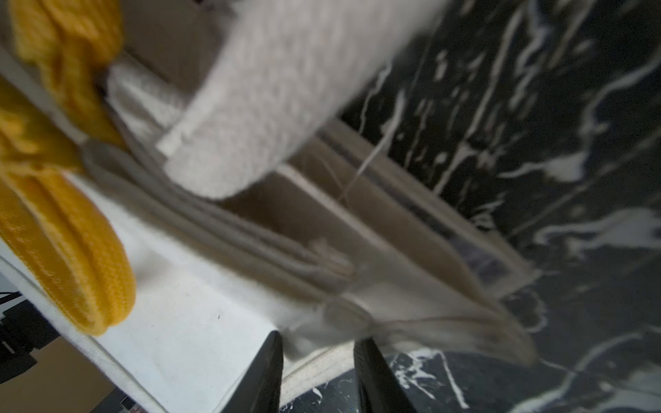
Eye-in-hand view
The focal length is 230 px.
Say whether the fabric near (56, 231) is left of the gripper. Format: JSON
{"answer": true}
